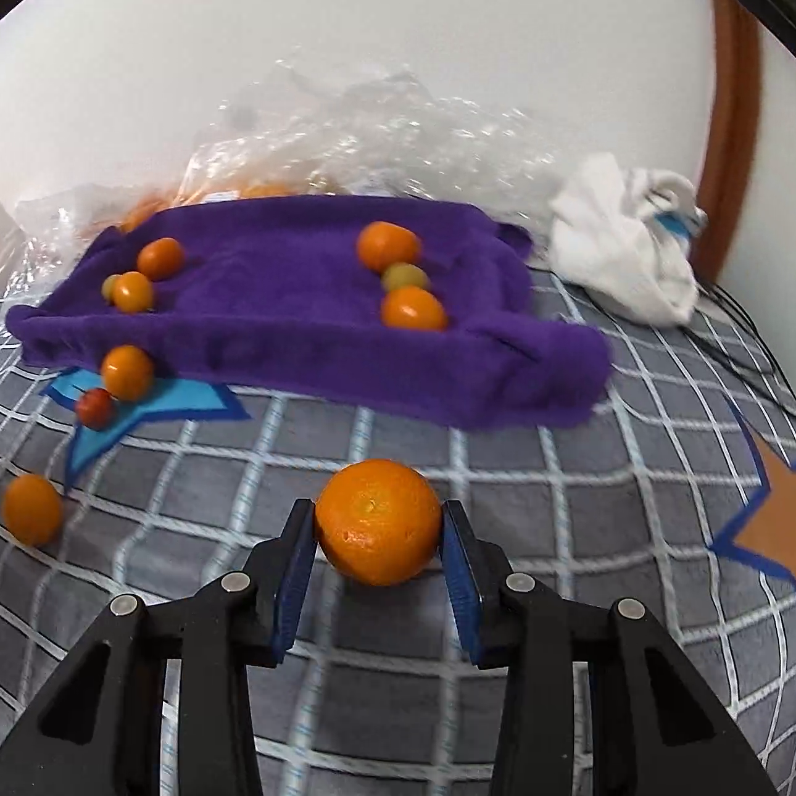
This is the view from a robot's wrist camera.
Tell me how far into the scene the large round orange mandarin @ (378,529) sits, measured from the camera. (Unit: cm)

9.9 centimeters

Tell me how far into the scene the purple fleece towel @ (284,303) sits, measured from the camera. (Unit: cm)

23.4 centimeters

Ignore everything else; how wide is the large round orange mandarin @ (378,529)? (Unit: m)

0.036 meters

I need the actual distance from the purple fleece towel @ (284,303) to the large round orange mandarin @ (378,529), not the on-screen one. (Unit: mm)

179 millimeters

